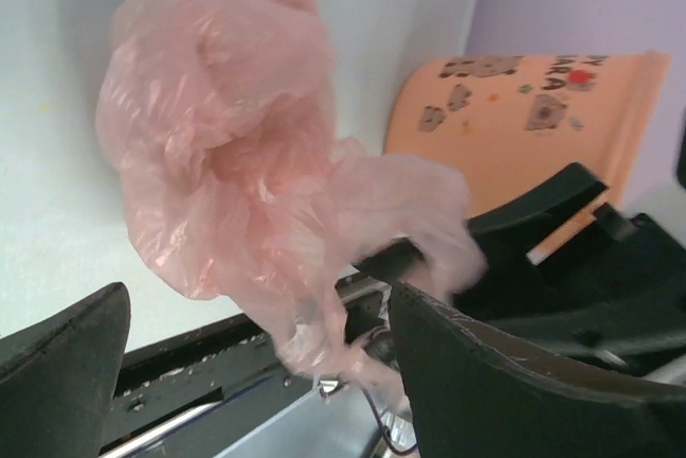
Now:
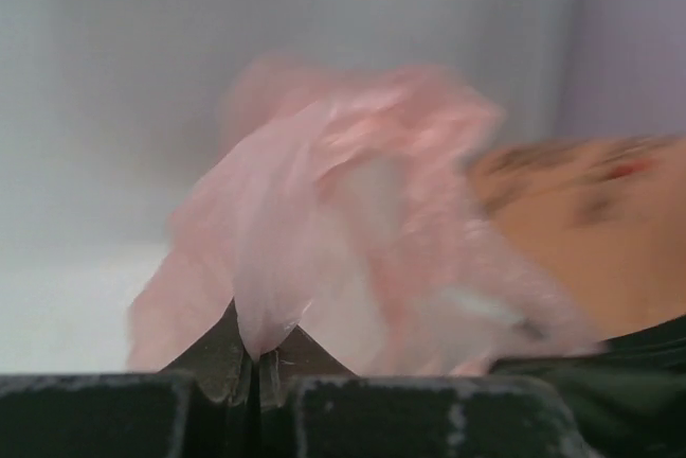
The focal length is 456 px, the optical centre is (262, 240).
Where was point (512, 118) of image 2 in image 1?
[430, 39]
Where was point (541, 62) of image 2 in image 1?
out of view
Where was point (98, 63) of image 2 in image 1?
out of view
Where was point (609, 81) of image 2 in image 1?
[507, 19]
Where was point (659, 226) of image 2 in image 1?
[592, 133]
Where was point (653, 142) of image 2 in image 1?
[581, 61]
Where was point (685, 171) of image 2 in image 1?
[613, 86]
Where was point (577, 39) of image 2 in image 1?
out of view
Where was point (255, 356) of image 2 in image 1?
on the gripper
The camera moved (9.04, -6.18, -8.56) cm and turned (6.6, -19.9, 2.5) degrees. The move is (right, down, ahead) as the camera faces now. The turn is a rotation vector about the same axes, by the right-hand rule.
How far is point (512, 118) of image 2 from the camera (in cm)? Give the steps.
Match in image 1: (430, 39)
Lens distortion: small
With the camera's turn undone = (430, 39) rotated by (-6.6, 19.9, -2.5) degrees = (620, 52)
Disparity in x = 620 - 512 = 108 px
Pixels from centre = 620 - 262 = 358 px
Depth = (focal length · move right - pixels from centre · move ahead) / disparity = (456 · 9.04 - 358 · (-8.56)) / 108 = (4122.24 - (-3064.48)) / 108 = 7186.72 / 108 = 66.5 cm
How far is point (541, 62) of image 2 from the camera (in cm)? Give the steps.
Match in image 1: out of view, so can't triangulate
Depth by eye ≈ 69.4 cm
